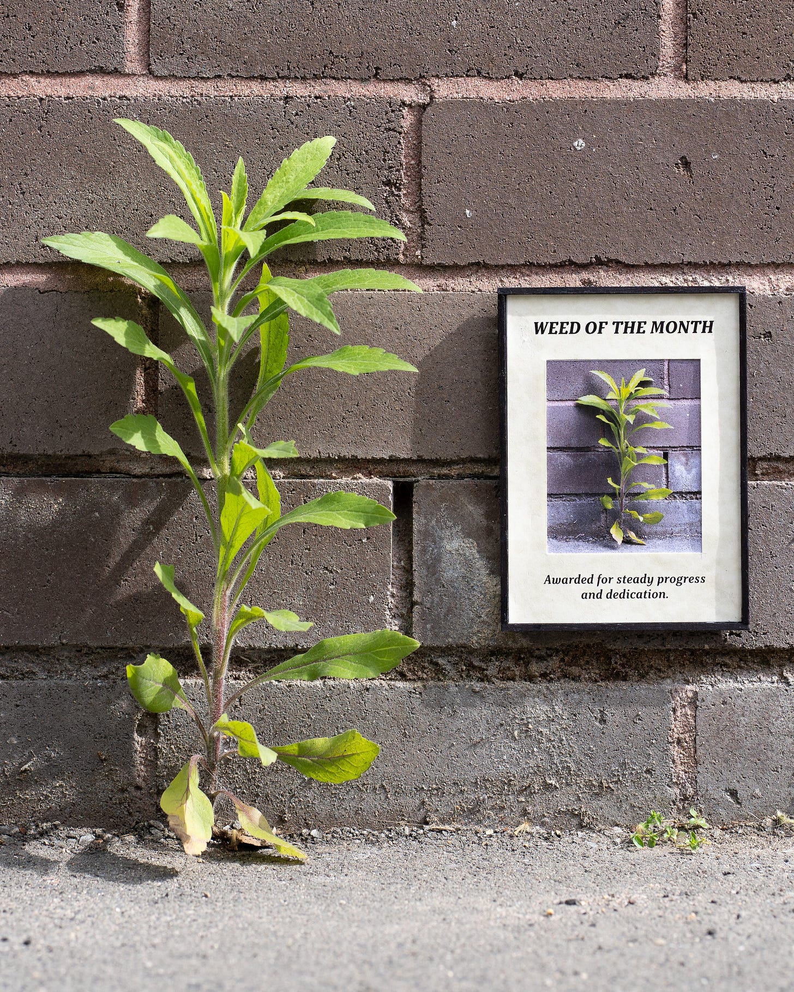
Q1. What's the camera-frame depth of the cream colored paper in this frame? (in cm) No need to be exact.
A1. The distance between the lens and the cream colored paper is 42 centimeters.

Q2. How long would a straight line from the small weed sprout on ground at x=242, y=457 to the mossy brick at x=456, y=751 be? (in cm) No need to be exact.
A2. The small weed sprout on ground at x=242, y=457 and the mossy brick at x=456, y=751 are 15 centimeters apart.

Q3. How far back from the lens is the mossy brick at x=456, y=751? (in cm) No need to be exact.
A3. The camera sees the mossy brick at x=456, y=751 at a depth of 42 centimeters.

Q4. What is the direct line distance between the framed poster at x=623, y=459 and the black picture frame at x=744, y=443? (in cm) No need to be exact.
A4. A string stretched from the framed poster at x=623, y=459 to the black picture frame at x=744, y=443 would measure 5 centimeters.

